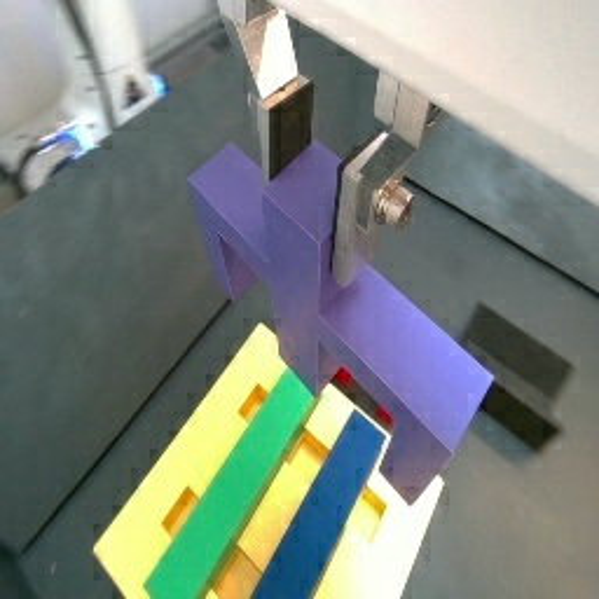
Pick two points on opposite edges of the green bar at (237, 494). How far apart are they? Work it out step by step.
Actual span ≈ 4.2 cm
Opposite edges: (213, 479), (256, 507)
Span in pixels = √((256 − 213)² + (507 − 479)²) = 51 px
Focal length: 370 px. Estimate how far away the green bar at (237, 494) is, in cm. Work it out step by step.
Distance from the camera = focal length × actual span ÷ span in pixels = 370 × 4.2 ÷ 51 = 30.5 cm
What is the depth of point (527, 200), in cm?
54.9
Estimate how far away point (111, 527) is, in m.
0.326
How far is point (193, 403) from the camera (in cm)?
44.0
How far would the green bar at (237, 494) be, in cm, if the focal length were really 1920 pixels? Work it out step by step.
Distance from the camera = focal length × actual span ÷ span in pixels = 1920 × 4.2 ÷ 51 = 158.1 cm
